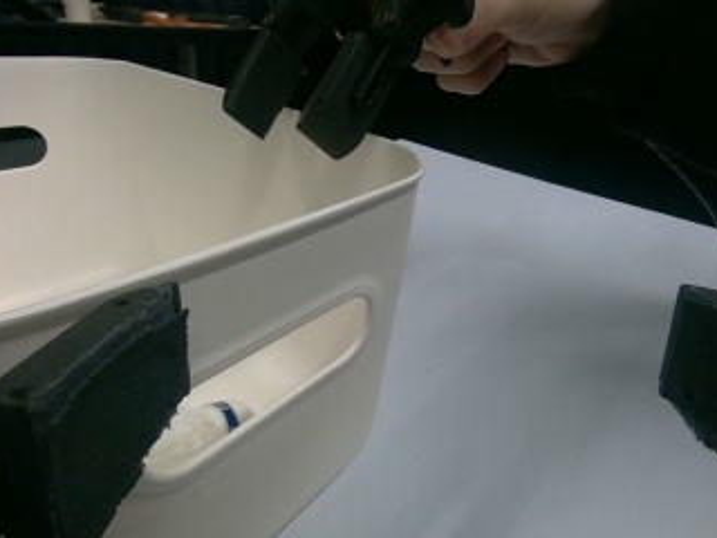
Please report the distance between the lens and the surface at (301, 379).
282 millimeters.
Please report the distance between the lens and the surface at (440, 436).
261 millimeters.
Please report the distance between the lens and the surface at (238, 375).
286 millimeters.
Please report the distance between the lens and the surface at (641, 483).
243 millimeters.
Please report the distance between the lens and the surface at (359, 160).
213 millimeters.
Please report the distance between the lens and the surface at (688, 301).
72 millimeters.
